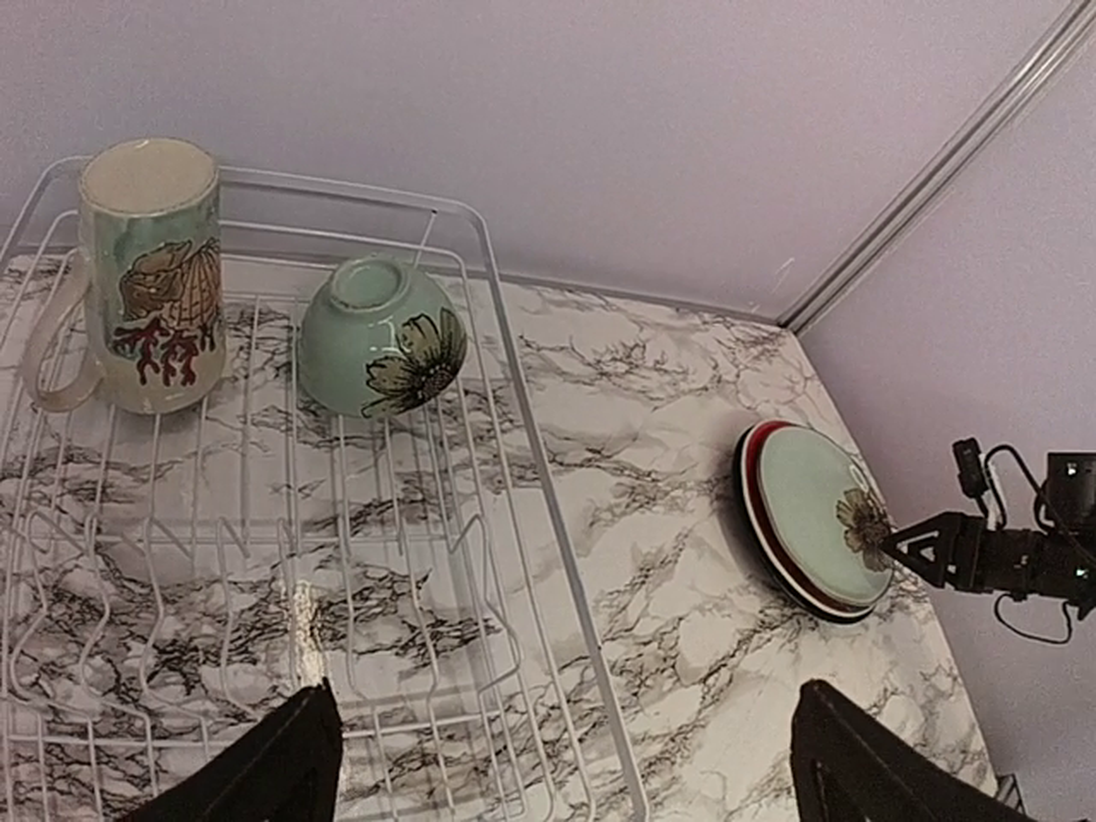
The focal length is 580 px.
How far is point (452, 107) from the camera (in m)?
0.399
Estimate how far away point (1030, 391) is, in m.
0.529
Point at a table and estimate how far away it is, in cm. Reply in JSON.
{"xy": [685, 394], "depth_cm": 58.0}
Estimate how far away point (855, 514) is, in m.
0.550
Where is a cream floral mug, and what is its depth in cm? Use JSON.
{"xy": [151, 276], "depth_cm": 22.4}
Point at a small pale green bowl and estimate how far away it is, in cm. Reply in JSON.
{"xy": [381, 334], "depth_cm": 32.9}
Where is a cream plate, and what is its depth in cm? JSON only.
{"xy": [793, 572], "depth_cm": 45.0}
